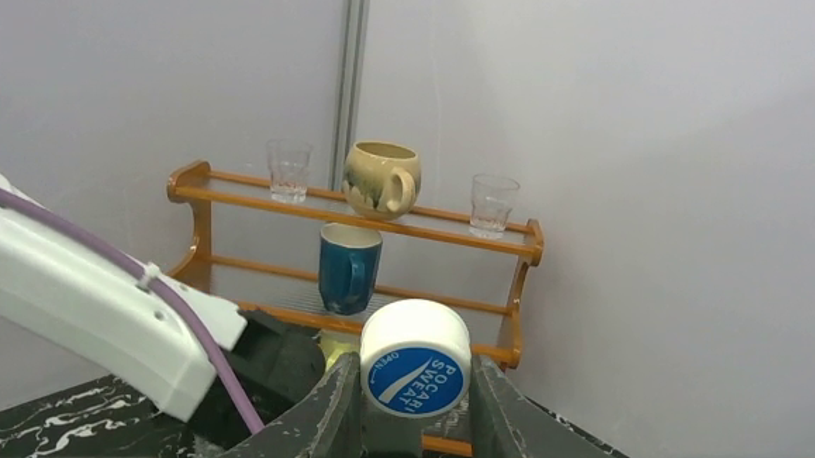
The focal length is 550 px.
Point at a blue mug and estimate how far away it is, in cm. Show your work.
Position in the image: (351, 248)
Opposite edges: (339, 314), (353, 227)
Apparent size = sqrt((353 - 339)^2 + (314 - 227)^2) = 88 px
Physical size: about 12.0 cm
Distance from the camera = focal length * physical size / apparent size = 550 * 12.0 / 88 = 75.0 cm
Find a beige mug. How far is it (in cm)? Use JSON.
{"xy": [382, 171], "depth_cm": 67.7}
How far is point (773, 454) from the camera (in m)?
0.70
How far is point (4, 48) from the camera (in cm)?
62.0
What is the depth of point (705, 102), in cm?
64.0
